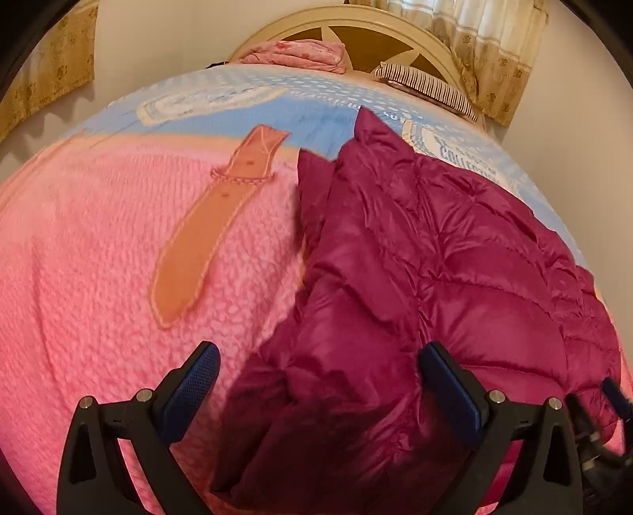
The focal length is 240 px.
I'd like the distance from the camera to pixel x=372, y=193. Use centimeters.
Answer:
13.7 centimeters
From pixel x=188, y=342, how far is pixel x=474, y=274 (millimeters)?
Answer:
161 millimeters
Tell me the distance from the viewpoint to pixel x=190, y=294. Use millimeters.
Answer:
124 millimeters
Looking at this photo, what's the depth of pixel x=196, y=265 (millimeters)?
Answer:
137 millimeters
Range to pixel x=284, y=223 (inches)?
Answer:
6.8 inches
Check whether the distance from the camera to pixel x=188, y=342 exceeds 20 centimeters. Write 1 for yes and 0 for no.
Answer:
0
